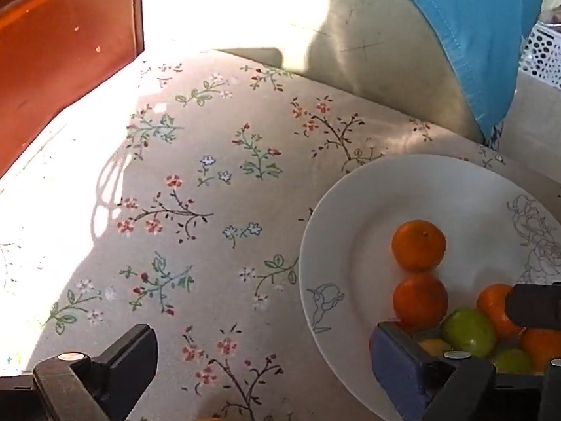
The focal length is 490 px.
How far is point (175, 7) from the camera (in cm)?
39.8
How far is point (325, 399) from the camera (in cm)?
24.2
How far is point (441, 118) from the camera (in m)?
0.367
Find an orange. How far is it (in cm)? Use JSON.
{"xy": [419, 243], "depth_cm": 27.4}
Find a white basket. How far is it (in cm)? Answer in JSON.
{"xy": [557, 59], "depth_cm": 102.6}
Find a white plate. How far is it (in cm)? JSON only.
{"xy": [502, 237], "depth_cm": 30.9}
